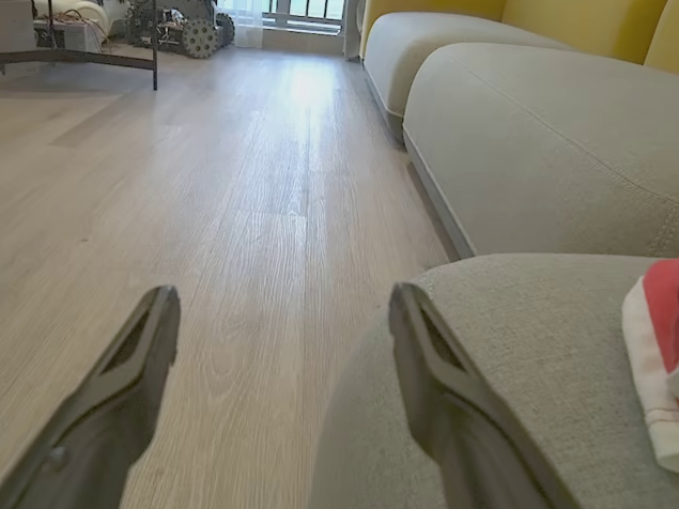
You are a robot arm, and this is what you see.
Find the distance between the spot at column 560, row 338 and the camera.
Approximately 25.1 centimeters

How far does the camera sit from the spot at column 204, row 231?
Approximately 105.5 centimeters

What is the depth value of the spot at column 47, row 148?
Approximately 136.5 centimeters

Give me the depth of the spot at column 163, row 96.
Approximately 198.2 centimeters

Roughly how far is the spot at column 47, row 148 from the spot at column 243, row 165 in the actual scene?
Approximately 54.4 centimeters

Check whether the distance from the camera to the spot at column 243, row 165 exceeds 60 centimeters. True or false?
True

